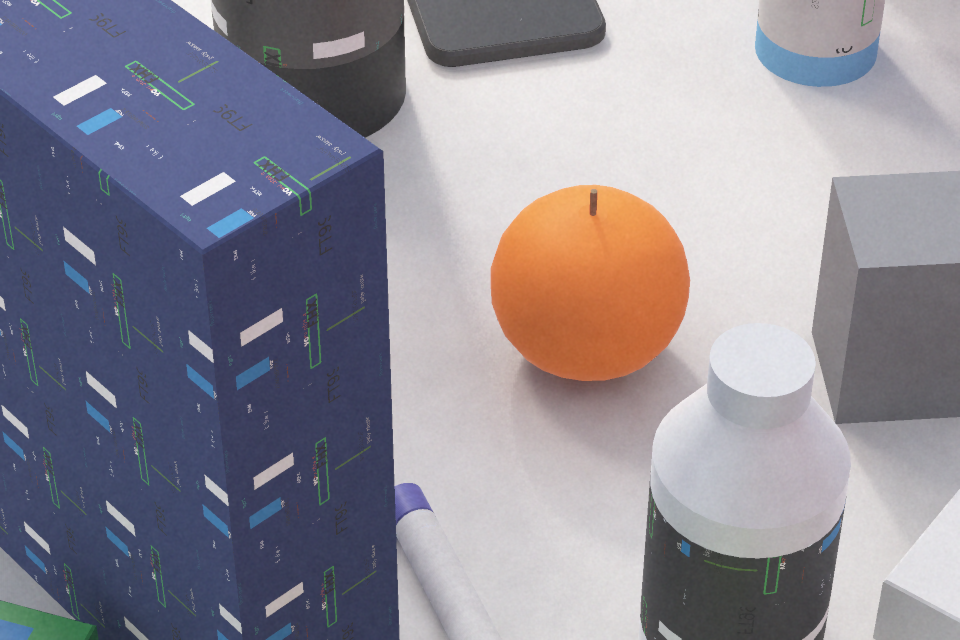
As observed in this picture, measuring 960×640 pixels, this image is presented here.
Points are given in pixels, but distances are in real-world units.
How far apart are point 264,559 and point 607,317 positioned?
196 mm

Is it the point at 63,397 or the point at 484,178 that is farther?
the point at 484,178

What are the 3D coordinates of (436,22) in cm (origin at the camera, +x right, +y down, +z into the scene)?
(-1.8, -12.4, 100.2)

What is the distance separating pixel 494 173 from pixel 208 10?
16.1cm

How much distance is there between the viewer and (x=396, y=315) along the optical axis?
886mm

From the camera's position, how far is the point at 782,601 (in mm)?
716

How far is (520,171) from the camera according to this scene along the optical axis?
945 mm

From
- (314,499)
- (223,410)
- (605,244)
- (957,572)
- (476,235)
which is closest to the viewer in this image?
(223,410)

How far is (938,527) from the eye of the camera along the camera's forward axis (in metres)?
0.77

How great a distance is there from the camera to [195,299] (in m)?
0.59

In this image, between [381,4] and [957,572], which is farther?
[381,4]

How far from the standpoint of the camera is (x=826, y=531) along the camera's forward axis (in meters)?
0.71

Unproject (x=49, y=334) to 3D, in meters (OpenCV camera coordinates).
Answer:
(-0.121, 0.004, 0.677)

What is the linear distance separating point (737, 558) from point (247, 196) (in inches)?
7.78

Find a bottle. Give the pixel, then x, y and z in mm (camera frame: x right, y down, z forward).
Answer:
(745, 499), at (76, 51, 689)

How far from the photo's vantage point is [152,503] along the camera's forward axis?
68.0 cm

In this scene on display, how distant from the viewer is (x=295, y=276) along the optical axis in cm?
60.8

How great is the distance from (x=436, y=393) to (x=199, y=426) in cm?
23.5
